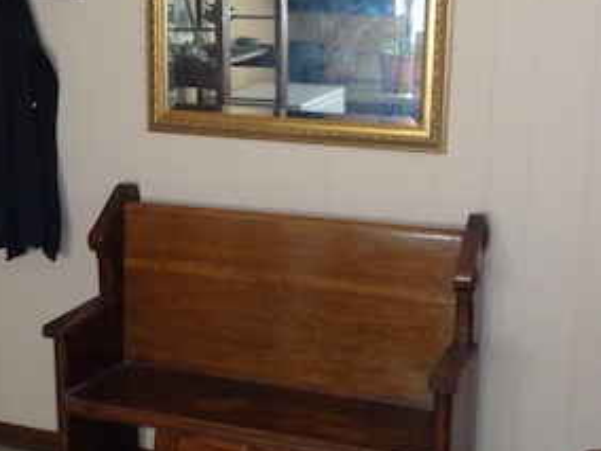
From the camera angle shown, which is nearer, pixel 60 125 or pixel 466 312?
pixel 466 312

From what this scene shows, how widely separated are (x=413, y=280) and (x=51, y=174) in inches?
46.1

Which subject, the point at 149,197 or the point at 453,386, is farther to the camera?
the point at 149,197

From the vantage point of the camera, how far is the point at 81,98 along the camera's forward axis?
3.03 metres

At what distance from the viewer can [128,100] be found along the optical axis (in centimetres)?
297

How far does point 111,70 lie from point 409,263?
1066 mm

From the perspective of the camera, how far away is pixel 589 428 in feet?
8.99

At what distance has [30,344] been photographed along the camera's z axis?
10.8ft

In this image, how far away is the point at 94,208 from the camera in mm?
3090

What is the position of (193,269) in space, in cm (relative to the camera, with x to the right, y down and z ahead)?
(-31, 13, 288)

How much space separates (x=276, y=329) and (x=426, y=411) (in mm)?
466

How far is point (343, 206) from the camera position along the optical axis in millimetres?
2819

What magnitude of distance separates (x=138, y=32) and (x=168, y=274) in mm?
712

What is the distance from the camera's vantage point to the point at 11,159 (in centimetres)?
297

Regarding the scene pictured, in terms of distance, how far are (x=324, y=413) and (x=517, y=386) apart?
1.78 feet

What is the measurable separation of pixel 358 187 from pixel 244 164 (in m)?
0.35

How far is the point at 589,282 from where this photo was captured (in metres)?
2.65

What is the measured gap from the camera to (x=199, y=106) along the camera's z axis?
2.89 meters

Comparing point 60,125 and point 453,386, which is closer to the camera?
point 453,386

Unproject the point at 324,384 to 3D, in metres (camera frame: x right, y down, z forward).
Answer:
(0.07, 0.44, 2.79)

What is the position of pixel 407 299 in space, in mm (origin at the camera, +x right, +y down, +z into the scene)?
(281, 195, 2682)
